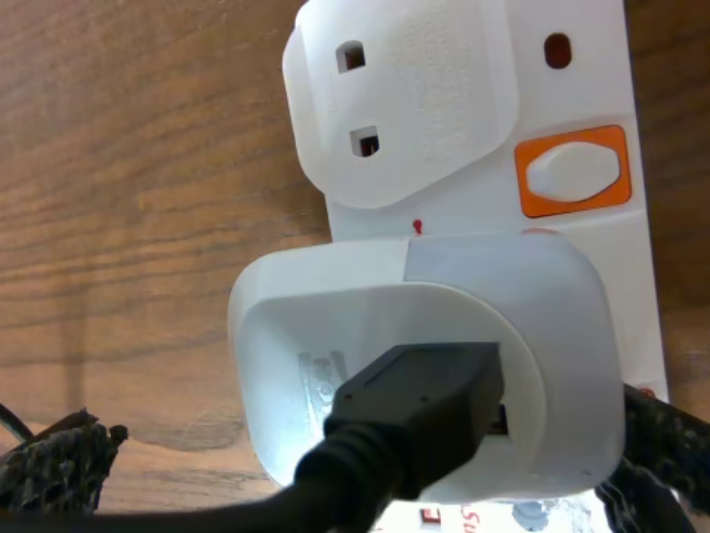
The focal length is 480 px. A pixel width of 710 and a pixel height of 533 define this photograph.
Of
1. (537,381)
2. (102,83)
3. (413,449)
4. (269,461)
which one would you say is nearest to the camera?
(413,449)

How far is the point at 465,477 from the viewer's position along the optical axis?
77mm

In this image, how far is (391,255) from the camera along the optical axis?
80mm

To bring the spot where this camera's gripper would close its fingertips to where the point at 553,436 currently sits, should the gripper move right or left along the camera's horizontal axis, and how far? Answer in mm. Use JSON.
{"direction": "right", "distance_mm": 35}

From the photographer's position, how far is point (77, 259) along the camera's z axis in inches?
6.99

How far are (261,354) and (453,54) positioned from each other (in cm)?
6.8

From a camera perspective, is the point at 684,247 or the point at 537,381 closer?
the point at 537,381

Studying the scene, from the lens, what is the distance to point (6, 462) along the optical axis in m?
0.071

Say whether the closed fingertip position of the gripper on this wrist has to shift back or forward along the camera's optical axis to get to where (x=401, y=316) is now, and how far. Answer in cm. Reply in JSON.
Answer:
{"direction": "back", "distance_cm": 2.0}

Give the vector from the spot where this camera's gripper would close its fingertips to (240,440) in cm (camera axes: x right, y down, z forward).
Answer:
(-3.4, 2.6, 7.0)

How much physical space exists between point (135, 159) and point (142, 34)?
41mm

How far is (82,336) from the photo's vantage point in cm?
18.3

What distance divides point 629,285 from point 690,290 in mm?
27

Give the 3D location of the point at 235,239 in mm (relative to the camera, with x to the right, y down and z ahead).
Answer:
(-39, -9, 153)

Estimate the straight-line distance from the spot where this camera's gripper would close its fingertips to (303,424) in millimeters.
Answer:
11

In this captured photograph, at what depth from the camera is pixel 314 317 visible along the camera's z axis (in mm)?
81

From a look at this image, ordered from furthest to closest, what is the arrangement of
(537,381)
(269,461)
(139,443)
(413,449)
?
(139,443), (269,461), (537,381), (413,449)

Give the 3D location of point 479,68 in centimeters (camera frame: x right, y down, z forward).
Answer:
(2.4, -3.8, 9.3)

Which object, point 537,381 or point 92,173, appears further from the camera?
point 92,173

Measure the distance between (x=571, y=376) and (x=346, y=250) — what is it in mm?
39

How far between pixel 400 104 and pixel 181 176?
88 millimetres

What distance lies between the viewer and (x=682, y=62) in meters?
0.108

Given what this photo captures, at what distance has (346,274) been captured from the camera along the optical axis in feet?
0.262

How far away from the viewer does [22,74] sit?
0.566ft

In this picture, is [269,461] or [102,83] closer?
[269,461]

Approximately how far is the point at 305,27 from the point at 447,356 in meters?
0.078

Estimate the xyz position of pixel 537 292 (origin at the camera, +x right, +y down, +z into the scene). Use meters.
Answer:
(0.027, 0.004, 0.072)
